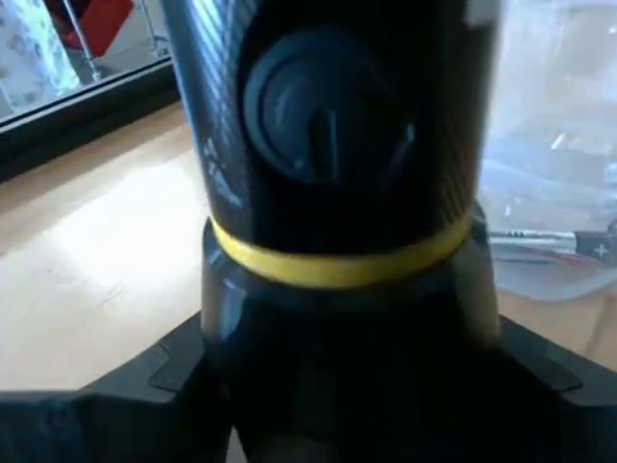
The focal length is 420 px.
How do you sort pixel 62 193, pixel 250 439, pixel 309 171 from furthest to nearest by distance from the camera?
pixel 62 193 → pixel 250 439 → pixel 309 171

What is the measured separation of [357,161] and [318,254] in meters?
0.013

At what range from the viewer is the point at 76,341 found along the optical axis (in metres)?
0.142

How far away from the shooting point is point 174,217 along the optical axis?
21.3 centimetres

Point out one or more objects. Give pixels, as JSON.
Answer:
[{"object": "yellow ring", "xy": [333, 264]}]

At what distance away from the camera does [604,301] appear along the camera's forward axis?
157mm

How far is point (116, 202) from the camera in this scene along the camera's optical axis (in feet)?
0.752

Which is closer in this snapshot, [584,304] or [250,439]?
[250,439]

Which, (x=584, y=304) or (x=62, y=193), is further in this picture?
(x=62, y=193)

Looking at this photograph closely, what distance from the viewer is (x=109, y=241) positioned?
0.648ft

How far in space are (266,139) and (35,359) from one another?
0.133m

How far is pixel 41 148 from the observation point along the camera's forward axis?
28.2cm

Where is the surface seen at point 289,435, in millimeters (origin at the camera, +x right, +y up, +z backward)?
(-3, -32, -66)

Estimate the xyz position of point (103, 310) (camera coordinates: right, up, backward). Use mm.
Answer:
(-79, -30, -157)

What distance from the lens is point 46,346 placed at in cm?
13.9

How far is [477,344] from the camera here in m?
0.065

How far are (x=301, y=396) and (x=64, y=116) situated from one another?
30.8 centimetres
